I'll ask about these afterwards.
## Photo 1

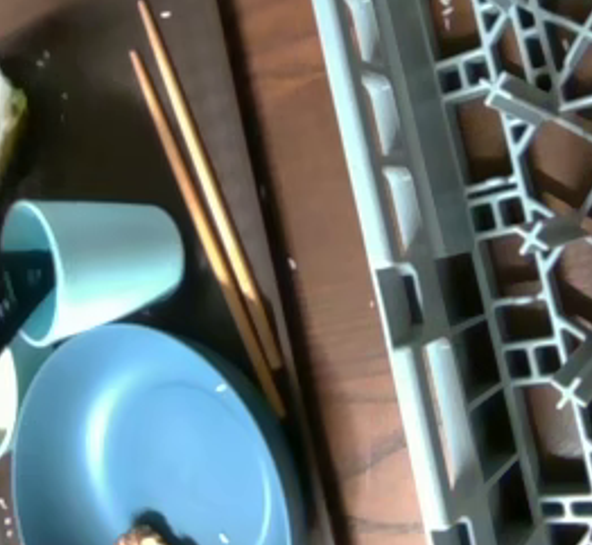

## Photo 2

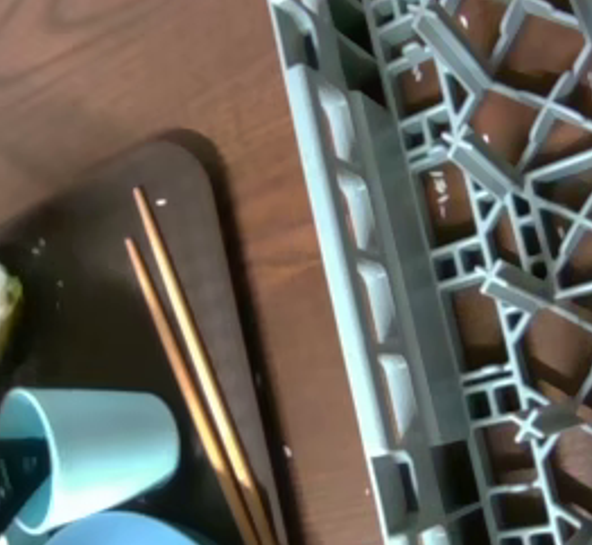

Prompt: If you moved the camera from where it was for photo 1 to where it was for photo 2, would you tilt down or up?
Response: up

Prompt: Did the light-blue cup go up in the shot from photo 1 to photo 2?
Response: no

